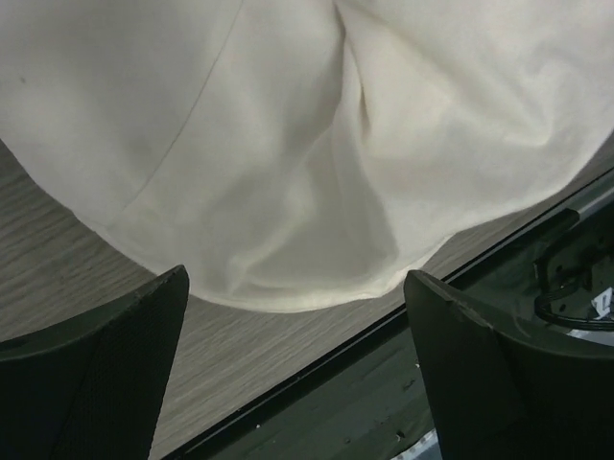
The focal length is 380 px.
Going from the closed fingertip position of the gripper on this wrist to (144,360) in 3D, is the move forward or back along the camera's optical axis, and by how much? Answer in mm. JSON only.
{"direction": "back", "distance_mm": 40}

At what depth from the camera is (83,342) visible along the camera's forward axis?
8.0cm

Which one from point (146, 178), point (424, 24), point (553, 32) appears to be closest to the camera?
point (146, 178)

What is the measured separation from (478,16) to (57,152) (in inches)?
7.75

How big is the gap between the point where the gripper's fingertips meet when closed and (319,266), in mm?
52

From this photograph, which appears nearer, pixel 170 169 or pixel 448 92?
pixel 170 169

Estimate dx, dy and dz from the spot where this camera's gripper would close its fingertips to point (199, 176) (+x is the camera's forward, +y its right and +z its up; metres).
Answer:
(0.011, -0.043, 0.042)

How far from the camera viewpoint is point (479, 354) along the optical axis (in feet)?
0.300

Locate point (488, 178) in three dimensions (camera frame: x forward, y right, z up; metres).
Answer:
(0.220, 0.106, 0.031)

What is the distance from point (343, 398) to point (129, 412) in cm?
16.6

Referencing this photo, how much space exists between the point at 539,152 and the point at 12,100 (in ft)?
0.862

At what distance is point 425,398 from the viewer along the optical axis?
26.9cm

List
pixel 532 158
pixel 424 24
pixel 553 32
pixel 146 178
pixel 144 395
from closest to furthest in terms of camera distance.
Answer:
1. pixel 144 395
2. pixel 146 178
3. pixel 424 24
4. pixel 553 32
5. pixel 532 158

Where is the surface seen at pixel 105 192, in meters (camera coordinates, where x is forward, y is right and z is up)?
(0.149, -0.081, 0.016)

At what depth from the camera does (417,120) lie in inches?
7.48

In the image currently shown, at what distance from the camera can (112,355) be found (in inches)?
3.59

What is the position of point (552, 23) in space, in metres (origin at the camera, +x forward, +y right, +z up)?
(0.199, 0.130, 0.112)

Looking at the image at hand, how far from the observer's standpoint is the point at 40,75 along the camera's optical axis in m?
0.129

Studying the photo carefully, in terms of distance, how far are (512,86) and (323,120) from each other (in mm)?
113

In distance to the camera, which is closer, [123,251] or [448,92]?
[123,251]

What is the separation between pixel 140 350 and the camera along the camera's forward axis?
0.352 ft

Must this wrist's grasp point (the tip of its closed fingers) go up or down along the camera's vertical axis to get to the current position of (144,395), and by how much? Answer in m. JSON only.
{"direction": "down", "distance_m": 0.030}

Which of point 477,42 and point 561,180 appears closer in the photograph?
point 477,42

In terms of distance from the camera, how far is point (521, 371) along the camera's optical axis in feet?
0.243

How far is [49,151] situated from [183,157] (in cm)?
4.8

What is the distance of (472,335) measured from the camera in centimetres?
9.5

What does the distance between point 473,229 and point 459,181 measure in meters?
0.037
